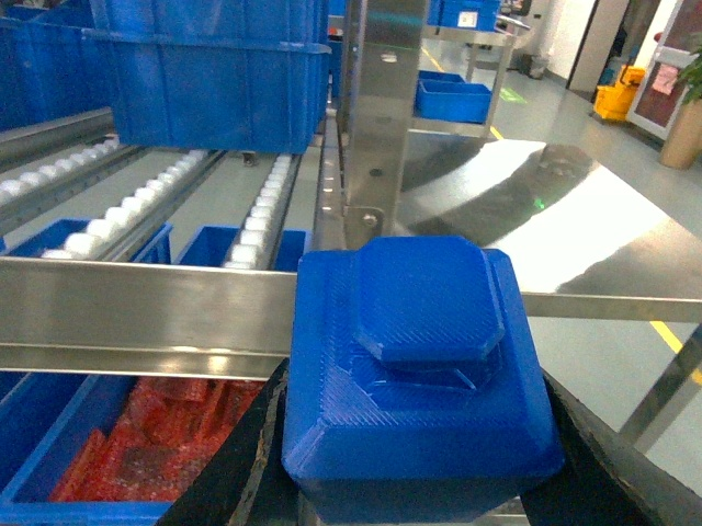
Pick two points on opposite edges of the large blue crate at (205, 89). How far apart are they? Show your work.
Real size ≈ 16.4 cm
Opposite edges: (202, 147), (208, 38)
Size in pixels = √((208 - 202)² + (147 - 38)²) = 109 px
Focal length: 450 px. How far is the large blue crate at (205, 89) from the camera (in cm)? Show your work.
Distance = focal length · real size / size in pixels = 450 · 16.4 / 109 = 67.7 cm
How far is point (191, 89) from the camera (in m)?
0.687
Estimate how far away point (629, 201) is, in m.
0.827
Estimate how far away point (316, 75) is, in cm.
72.1
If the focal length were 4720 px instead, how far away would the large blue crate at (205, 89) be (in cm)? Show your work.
Distance = focal length · real size / size in pixels = 4720 · 16.4 / 109 = 710.2 cm
